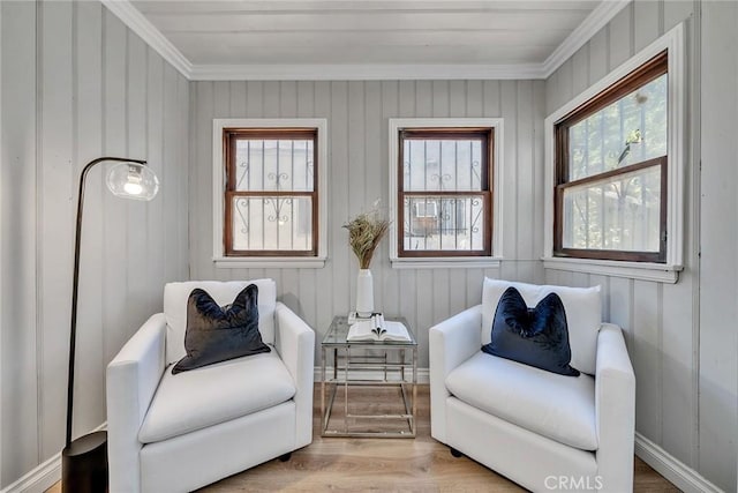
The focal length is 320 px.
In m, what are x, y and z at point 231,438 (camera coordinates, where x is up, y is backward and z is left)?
(-0.88, -1.45, 0.63)

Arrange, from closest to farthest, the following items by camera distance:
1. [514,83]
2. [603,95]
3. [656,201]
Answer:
[656,201]
[603,95]
[514,83]

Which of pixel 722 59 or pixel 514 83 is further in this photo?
pixel 514 83

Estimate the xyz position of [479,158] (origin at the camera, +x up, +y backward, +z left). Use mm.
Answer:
(709, -2570, -891)

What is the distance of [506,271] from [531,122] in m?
1.18

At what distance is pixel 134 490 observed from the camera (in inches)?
50.7

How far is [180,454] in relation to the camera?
4.45ft

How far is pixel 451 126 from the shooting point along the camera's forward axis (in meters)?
2.46

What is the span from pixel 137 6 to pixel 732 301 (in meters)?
3.27

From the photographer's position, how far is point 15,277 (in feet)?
4.43

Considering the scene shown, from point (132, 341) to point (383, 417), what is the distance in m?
1.40

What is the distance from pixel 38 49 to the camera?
4.69 ft

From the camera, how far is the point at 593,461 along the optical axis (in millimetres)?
1255

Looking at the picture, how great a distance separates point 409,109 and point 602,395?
7.01 feet

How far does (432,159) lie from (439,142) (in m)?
0.15

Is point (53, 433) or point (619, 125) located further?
point (619, 125)

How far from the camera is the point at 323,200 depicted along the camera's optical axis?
2459 millimetres

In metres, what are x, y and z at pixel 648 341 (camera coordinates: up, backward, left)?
(-0.48, -1.61, -1.42)

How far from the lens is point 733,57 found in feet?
4.09

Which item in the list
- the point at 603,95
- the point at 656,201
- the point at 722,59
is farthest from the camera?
the point at 603,95

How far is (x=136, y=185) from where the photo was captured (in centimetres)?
150

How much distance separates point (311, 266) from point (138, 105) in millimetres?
1522
